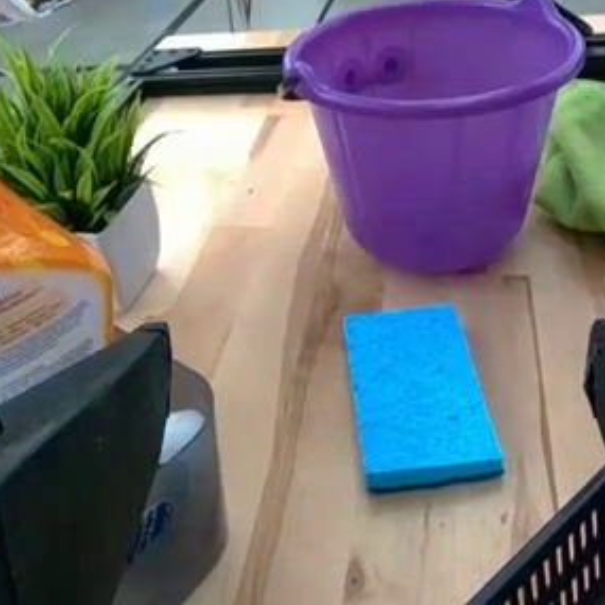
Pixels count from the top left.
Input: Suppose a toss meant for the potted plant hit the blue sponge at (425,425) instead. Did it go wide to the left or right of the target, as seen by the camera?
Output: right
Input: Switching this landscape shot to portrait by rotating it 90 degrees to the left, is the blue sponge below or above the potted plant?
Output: above
